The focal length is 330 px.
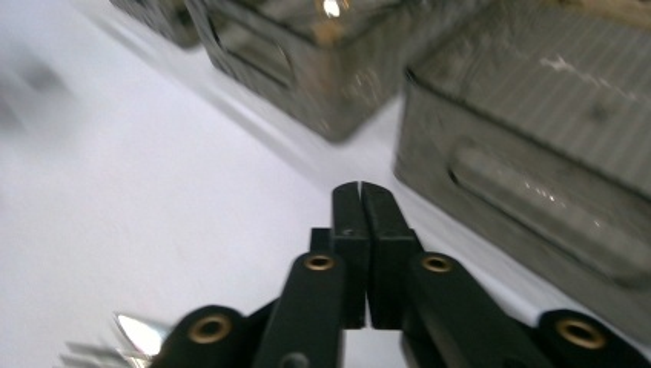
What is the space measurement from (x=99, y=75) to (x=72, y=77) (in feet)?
0.09

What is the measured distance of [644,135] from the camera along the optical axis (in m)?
0.20

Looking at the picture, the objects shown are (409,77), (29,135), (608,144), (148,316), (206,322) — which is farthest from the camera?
(29,135)

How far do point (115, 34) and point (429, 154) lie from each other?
336 mm

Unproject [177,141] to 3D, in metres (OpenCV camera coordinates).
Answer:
(-0.107, -0.030, 0.241)

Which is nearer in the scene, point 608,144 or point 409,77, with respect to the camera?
point 409,77

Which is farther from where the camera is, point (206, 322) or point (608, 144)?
point (608, 144)

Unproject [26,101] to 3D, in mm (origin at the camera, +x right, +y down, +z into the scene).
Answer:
(-257, -71, 285)

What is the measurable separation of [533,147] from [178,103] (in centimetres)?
24.5

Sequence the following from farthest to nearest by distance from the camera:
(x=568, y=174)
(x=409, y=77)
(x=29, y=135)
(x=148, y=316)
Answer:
(x=29, y=135) > (x=148, y=316) > (x=409, y=77) > (x=568, y=174)

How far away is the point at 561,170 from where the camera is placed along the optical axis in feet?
0.38

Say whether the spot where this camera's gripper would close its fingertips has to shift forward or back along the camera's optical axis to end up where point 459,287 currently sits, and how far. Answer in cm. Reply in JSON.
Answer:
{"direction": "back", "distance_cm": 5.1}

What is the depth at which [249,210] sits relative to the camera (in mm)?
204

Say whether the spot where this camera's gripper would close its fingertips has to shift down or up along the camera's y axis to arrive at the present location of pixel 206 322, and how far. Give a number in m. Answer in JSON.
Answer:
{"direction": "down", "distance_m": 0.017}

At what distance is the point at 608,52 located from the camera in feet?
0.81

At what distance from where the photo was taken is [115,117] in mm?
263

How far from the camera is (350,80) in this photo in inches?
7.31

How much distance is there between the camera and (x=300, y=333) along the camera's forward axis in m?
0.05

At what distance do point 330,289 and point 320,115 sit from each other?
0.528 feet

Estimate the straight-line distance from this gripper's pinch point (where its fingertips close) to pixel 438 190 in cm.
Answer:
8.7

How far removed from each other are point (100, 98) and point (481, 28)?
0.951ft

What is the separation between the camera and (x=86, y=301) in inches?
7.22

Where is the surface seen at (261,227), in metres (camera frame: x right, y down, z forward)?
(-0.037, 0.026, 0.197)

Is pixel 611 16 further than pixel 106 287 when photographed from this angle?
Yes

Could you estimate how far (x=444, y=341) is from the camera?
0.05m

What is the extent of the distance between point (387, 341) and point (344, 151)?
0.383 feet

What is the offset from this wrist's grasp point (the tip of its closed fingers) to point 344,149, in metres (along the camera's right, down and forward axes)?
(0.004, -0.029, 0.110)
